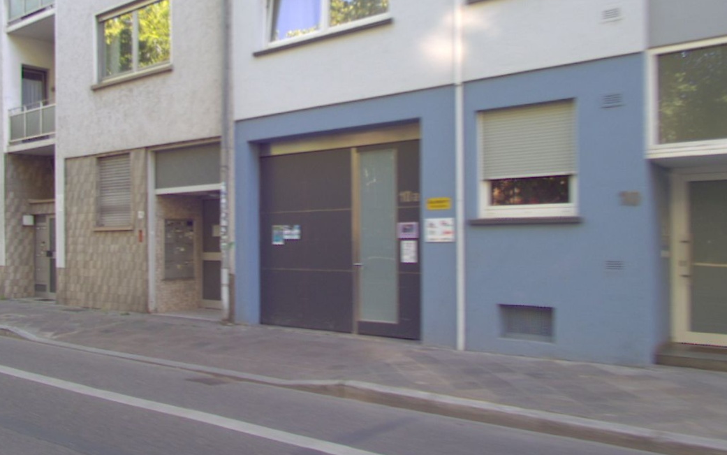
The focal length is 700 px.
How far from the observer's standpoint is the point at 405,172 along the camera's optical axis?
10057 millimetres

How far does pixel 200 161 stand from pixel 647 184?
23.9ft

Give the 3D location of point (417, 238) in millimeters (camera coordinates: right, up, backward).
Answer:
(715, -154, -9905)

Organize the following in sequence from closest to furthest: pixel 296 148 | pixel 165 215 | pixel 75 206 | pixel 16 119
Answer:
pixel 296 148 → pixel 165 215 → pixel 75 206 → pixel 16 119

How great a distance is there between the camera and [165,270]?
1297 centimetres

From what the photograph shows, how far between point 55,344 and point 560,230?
766cm

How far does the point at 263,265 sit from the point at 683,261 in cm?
600

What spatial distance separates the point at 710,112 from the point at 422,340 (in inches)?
173

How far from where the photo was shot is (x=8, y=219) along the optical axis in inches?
623

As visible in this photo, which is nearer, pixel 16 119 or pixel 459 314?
pixel 459 314

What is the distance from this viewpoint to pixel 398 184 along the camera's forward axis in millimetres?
10132

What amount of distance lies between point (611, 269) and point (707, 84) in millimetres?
2525

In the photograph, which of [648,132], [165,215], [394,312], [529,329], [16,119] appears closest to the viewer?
[648,132]

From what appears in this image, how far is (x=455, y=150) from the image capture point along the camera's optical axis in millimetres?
9288

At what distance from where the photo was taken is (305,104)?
10614 millimetres

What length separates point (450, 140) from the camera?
9301mm

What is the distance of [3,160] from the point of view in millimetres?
15759

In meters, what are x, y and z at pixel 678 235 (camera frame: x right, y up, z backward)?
(3.70, -0.10, -8.98)

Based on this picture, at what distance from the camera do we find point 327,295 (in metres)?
10.8

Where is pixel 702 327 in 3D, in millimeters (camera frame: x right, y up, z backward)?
(3919, -1137, -8870)

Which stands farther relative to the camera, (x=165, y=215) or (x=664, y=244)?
(x=165, y=215)

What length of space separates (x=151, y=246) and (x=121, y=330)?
5.97ft

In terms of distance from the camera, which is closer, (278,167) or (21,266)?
(278,167)
